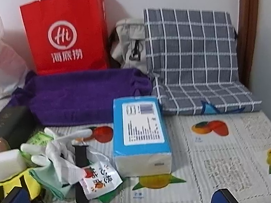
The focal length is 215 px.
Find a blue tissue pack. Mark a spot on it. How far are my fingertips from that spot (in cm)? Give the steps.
Where the fingertips would meet: pixel (122, 187), depth ≈ 12.9 cm
Blue tissue pack: pixel (140, 131), depth ≈ 35.4 cm
Ahead = object depth - fingertip depth = 35.4 - 12.9 = 22.5 cm
Right of the fingertips ≈ 3.1 cm
Down from the fingertips ≈ -3.1 cm
Total distance = sqrt(ahead^2 + right^2 + down^2) = sqrt(22.5^2 + 3.1^2 + (-3.1)^2) = 22.9 cm
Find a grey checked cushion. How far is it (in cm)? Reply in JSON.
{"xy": [193, 58], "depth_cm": 53.7}
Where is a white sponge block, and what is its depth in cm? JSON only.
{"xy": [4, 164], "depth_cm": 34.0}
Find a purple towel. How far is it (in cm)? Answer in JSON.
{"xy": [79, 95], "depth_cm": 57.8}
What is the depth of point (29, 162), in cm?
37.2
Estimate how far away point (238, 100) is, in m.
0.46
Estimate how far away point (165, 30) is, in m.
0.51
